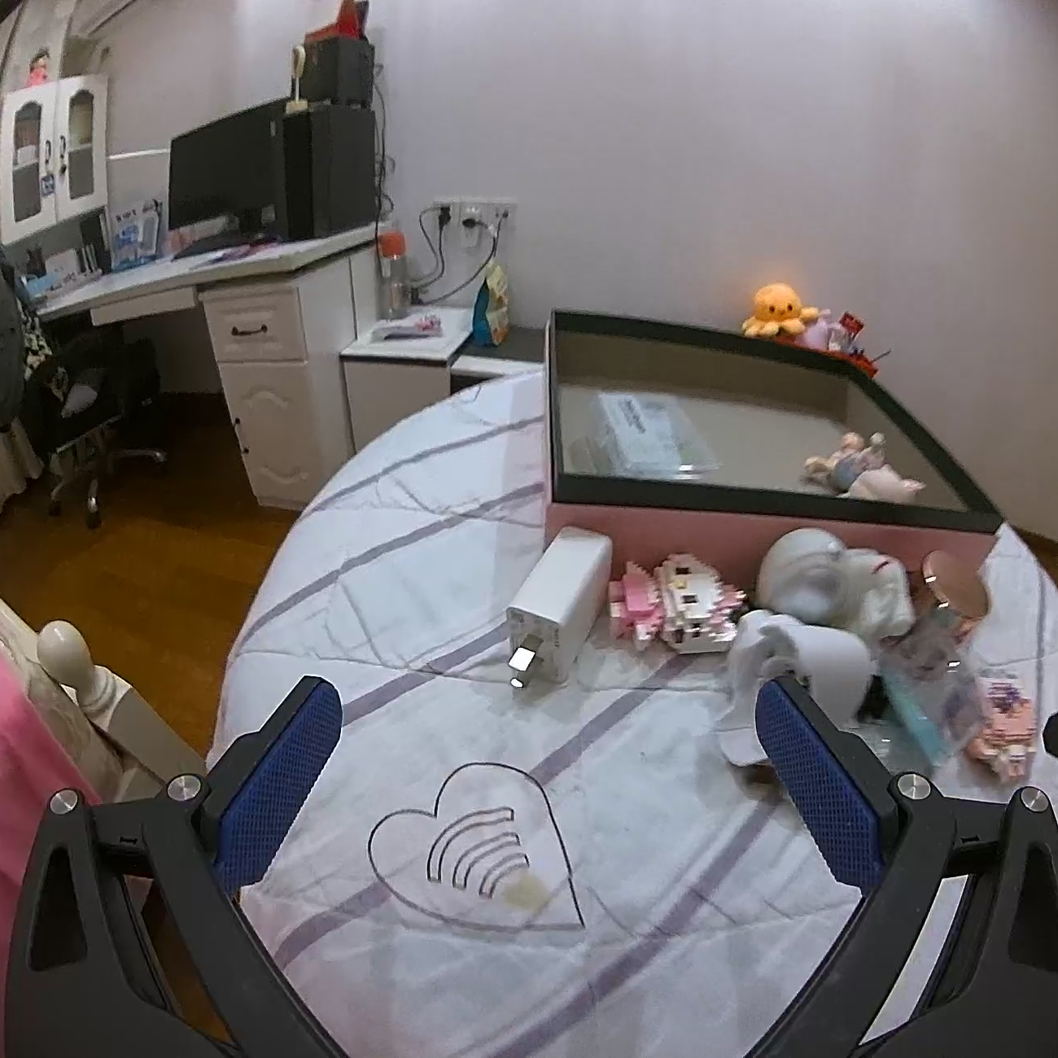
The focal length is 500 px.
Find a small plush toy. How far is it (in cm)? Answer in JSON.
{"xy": [780, 310], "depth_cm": 108.5}
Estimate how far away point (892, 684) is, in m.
0.154
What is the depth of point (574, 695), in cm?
18.1
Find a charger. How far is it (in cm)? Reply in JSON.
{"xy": [553, 611], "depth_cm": 16.9}
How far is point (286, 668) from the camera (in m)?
0.175
